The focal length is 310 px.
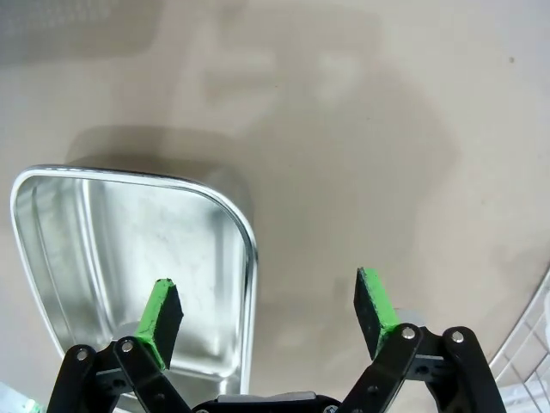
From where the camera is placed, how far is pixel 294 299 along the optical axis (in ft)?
0.587

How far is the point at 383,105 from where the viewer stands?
13.6cm

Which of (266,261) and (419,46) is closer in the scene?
(419,46)

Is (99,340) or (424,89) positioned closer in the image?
(424,89)

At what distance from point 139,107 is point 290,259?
0.113 metres

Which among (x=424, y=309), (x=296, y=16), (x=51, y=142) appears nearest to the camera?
(x=296, y=16)

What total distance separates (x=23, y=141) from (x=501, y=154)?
0.287 meters

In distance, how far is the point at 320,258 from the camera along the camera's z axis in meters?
0.168

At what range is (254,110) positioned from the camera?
0.140 meters

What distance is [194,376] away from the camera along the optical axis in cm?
20.6

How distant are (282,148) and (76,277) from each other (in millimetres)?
156

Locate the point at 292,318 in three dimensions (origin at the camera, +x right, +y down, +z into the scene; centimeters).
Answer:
(0.8, 6.5, 18.5)

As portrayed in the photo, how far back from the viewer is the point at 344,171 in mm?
149

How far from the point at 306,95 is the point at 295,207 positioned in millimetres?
55

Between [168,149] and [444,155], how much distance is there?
140 mm

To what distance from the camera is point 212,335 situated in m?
0.192

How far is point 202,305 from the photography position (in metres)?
0.183

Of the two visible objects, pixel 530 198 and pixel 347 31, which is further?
pixel 530 198

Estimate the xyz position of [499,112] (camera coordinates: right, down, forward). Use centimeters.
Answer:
(11.9, -5.4, 13.3)

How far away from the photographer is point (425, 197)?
152mm

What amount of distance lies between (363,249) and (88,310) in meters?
0.188

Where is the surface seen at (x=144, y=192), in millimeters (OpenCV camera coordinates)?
(-72, -11, 157)

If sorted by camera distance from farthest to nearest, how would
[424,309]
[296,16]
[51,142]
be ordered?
[424,309], [51,142], [296,16]
